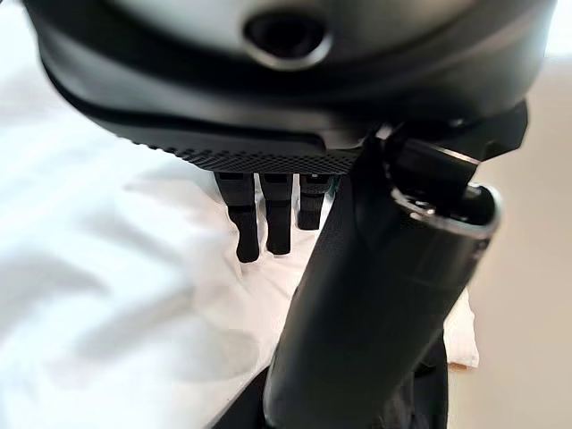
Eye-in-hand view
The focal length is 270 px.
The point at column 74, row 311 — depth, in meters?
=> 0.125 meters.
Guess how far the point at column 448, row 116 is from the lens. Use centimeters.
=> 5.2 centimeters.
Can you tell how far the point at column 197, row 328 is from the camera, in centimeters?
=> 12.9 centimeters.
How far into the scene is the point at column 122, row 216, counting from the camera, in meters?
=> 0.136 meters.
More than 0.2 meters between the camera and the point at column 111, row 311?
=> No.
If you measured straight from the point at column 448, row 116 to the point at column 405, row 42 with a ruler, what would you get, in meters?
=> 0.018 meters.
